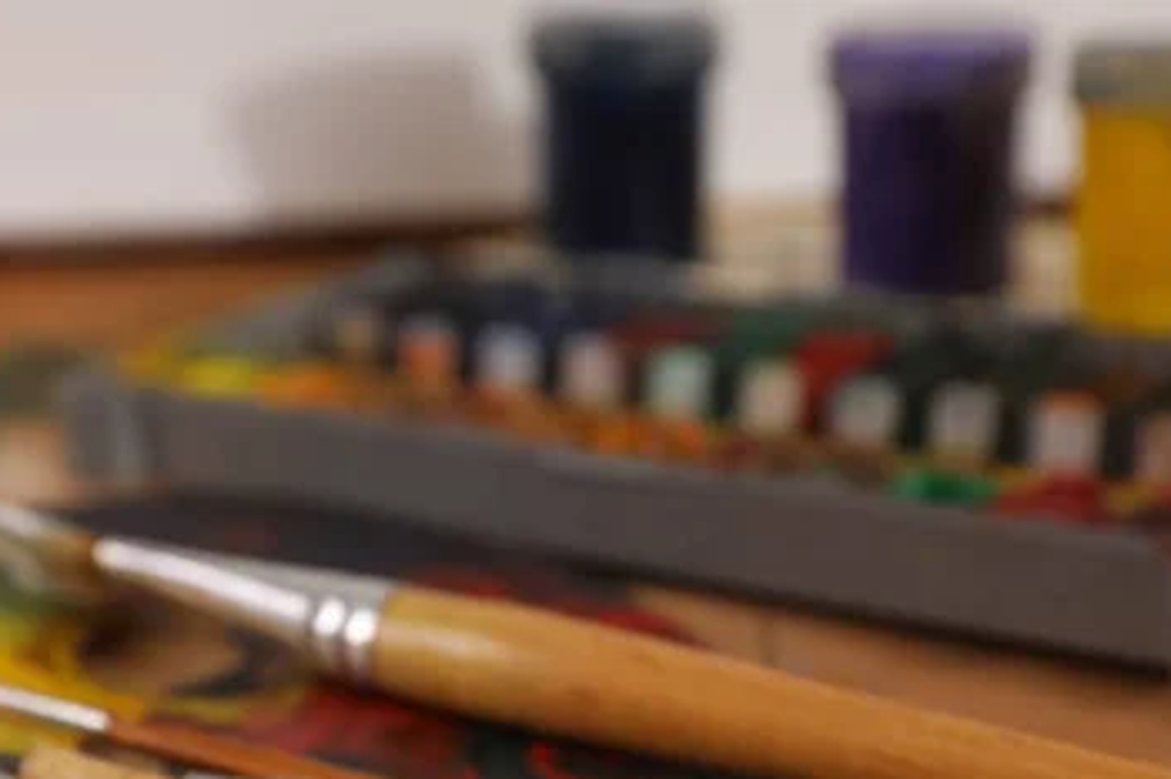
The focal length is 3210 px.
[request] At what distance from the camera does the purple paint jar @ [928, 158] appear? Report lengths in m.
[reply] Around 0.548m.
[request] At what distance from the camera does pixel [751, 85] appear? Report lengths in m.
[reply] Around 0.682m.
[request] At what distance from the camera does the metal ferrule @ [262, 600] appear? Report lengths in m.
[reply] Around 0.424m.
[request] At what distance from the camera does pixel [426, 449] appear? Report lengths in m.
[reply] Around 0.484m.
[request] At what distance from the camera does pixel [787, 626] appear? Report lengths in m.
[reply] Around 0.456m.
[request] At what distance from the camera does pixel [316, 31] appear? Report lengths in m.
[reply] Around 0.671m.
